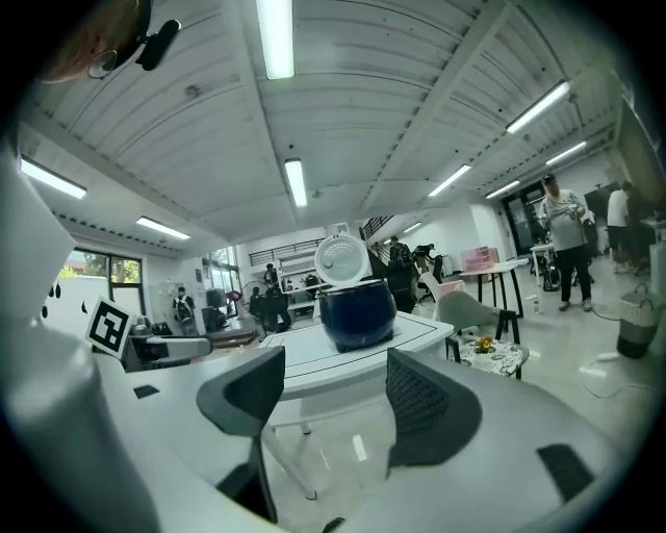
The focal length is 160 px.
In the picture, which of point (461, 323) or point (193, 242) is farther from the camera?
point (193, 242)

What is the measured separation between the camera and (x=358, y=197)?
3.724m

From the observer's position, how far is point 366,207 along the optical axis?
4.190 m

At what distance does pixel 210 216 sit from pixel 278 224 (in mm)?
1752

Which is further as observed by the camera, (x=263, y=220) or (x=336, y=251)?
(x=263, y=220)

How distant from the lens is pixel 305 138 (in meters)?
1.706

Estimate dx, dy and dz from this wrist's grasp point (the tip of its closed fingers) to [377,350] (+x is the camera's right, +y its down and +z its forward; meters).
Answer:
(0.151, 0.207, 0.370)

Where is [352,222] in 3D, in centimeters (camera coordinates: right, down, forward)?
(54.5, -144.9, 443.2)

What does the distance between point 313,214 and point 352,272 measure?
376.8cm

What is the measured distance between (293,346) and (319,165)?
2.674 m

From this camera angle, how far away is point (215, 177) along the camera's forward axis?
5.953 ft

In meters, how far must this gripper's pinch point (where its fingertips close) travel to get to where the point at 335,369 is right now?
0.391

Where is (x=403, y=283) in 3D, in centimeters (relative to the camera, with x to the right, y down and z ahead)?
(105.0, 18.0, 223.9)

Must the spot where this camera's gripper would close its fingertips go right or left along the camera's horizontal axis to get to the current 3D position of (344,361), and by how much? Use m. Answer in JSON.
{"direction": "right", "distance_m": 0.043}

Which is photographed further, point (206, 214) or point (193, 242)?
point (193, 242)

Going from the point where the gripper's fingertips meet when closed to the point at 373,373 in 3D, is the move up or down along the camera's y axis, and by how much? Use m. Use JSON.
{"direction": "down", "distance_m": 0.241}

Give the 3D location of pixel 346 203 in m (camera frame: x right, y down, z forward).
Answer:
(0.326, -1.799, 3.912)

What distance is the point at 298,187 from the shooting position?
2222mm

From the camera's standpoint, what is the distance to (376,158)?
93.83 inches

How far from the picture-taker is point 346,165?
95.87 inches

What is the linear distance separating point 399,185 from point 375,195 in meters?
0.651

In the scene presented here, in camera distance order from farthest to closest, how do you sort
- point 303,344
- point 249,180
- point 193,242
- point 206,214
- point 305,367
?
point 193,242
point 206,214
point 249,180
point 303,344
point 305,367

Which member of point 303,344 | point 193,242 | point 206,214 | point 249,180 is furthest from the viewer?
point 193,242

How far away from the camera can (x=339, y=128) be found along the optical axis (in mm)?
1641

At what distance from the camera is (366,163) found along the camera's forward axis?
2497mm

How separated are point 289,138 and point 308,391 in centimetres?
248.4

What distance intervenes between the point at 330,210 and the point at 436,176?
2905 millimetres
